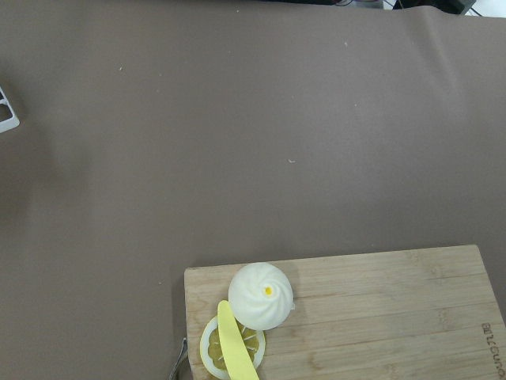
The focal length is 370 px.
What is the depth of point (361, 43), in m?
0.531
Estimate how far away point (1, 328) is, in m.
0.314
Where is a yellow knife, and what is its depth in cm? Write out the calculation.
Position in the image: (238, 362)
Endpoints: (221, 347), (242, 339)
Apparent span = sqrt((242 - 221)^2 + (347 - 339)^2) = 22 px
Actual span ≈ 1.9 cm
Depth = focal length * actual span / apparent span = 370 * 1.9 / 22 = 32.0 cm
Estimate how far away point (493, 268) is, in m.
0.423
